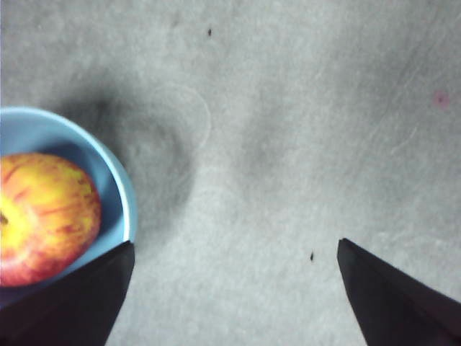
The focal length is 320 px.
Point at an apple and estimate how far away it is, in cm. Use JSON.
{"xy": [50, 202], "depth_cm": 16.5}
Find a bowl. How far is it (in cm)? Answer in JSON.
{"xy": [29, 130], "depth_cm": 19.7}
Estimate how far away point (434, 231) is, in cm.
21.4
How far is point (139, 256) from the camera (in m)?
0.224
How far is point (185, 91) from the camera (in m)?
0.222
